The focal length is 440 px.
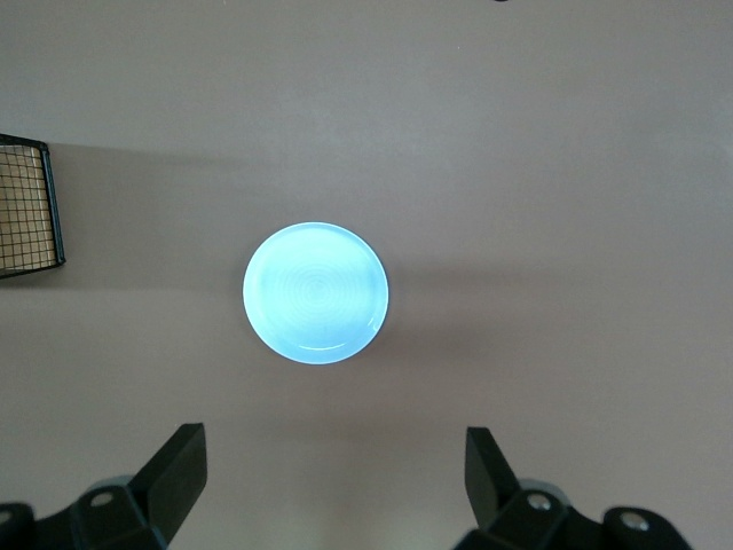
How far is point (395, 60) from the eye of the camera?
53.3 cm

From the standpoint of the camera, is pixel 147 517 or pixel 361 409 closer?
pixel 147 517

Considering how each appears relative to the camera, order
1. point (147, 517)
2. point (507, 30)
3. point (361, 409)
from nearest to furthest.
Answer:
point (147, 517), point (507, 30), point (361, 409)

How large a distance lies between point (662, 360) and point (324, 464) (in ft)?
1.594

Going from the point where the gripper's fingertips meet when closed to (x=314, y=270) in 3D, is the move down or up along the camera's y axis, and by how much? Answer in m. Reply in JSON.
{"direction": "up", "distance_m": 0.067}

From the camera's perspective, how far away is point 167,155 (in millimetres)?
557

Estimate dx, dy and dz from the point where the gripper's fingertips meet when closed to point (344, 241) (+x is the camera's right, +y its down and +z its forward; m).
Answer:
(-0.022, -0.105, 0.406)

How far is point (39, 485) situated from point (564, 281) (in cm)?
79.6

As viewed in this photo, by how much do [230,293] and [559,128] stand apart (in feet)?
1.536

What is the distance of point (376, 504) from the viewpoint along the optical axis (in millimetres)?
637

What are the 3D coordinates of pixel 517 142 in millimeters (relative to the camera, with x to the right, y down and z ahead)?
(183, -166, 547)

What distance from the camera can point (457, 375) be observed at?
60.2 centimetres

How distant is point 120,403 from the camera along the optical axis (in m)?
0.617

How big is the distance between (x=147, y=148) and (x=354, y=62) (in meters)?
0.281

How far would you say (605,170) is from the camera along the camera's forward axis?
551mm

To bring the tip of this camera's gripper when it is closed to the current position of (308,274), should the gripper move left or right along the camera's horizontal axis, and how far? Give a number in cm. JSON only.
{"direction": "left", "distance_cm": 6.8}

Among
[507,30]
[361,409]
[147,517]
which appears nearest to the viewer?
[147,517]

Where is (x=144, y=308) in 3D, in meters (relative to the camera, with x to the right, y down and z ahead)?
(-0.302, 0.043, 0.593)

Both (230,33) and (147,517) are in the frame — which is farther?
(230,33)

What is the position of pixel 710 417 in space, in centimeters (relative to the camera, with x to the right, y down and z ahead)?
(47.1, 19.5, 60.6)

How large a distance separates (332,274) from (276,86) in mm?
242

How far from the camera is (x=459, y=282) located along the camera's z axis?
58.0cm

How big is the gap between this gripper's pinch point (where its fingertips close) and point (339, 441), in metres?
0.490

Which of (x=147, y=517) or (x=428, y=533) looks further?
(x=428, y=533)

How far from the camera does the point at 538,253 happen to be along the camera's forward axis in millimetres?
571

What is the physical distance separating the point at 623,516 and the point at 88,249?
2.131 feet

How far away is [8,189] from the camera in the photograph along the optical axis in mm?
503
